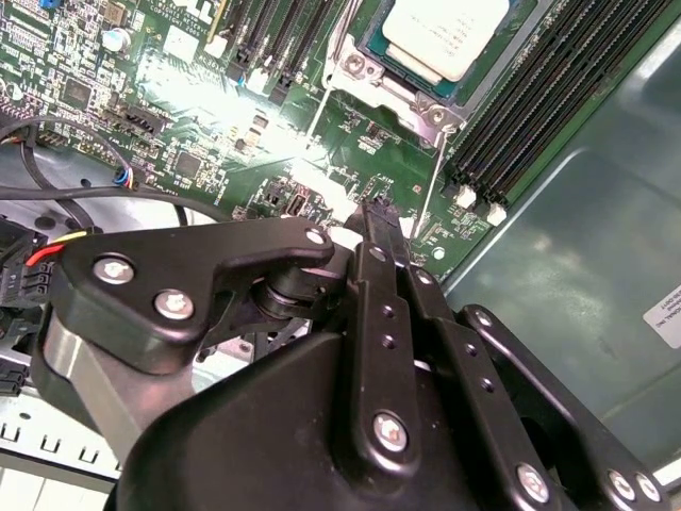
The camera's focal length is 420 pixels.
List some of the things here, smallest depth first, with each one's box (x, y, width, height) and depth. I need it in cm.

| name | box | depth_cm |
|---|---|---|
| black RAM slot | [271, 0, 37, 67] | 18.3 |
| black RAM slot | [476, 0, 150, 188] | 18.9 |
| black RAM slot | [269, 0, 67, 105] | 19.2 |
| black RAM slot | [451, 0, 145, 170] | 20.1 |
| green computer motherboard | [0, 0, 681, 279] | 20.3 |
| black cable | [20, 143, 75, 86] | 21.2 |
| black cable | [173, 204, 15, 23] | 24.0 |

